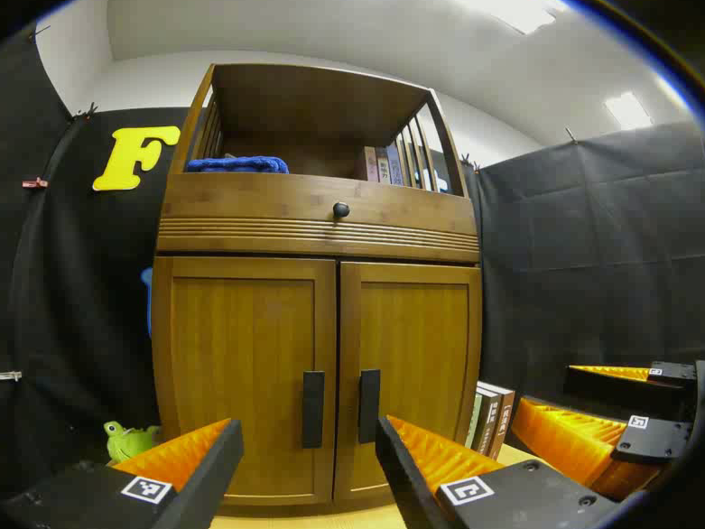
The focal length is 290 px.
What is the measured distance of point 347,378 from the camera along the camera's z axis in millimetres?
421

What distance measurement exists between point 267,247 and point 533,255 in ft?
4.38

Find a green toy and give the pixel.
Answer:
(126,440)

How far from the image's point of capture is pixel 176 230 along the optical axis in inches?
15.08

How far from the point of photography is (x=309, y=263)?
0.44m

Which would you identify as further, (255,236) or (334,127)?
(334,127)

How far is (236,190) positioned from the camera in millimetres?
435

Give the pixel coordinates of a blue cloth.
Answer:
(236,163)

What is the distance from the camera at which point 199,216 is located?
40.3 cm

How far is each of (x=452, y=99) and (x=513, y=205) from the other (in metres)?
1.64

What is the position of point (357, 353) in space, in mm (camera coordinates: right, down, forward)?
(10, 157, 432)

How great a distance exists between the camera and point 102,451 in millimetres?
467

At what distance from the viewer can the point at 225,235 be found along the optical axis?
1.343ft

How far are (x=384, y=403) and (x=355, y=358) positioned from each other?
0.11m

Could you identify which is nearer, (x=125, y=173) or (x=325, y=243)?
(x=325, y=243)

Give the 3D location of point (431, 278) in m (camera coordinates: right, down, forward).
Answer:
(0.138, 0.026, 0.494)

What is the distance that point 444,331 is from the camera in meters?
0.49

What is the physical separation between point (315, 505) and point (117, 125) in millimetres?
1504

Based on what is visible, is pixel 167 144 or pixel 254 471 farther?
pixel 167 144

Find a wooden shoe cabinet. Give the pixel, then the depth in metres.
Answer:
(319, 228), 0.461 metres
